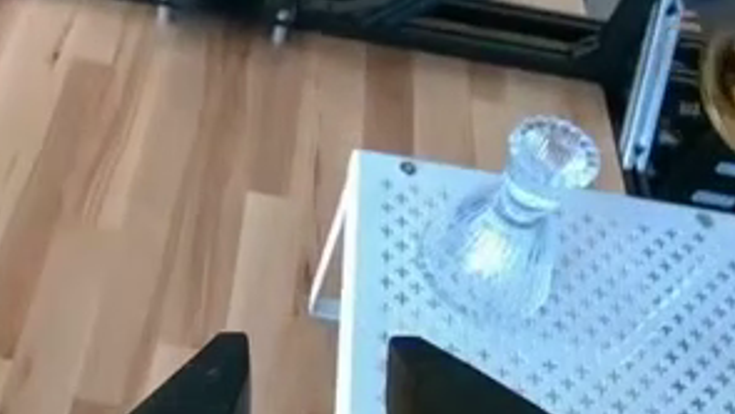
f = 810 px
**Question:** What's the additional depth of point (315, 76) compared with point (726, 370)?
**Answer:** Point (315, 76) sits 0.320 metres further back.

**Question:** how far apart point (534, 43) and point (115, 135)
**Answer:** It comes to 0.419 metres.

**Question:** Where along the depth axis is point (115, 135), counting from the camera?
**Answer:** About 0.640 metres.

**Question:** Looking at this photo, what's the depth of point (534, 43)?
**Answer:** Around 0.823 metres.

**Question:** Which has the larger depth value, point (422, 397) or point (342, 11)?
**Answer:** Point (342, 11) is deeper.

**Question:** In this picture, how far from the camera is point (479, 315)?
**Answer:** It's roughly 0.412 metres from the lens.

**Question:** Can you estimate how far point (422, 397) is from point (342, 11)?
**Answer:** I'd say 0.724 metres.

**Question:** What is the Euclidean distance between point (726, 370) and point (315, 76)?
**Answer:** It comes to 0.441 metres.

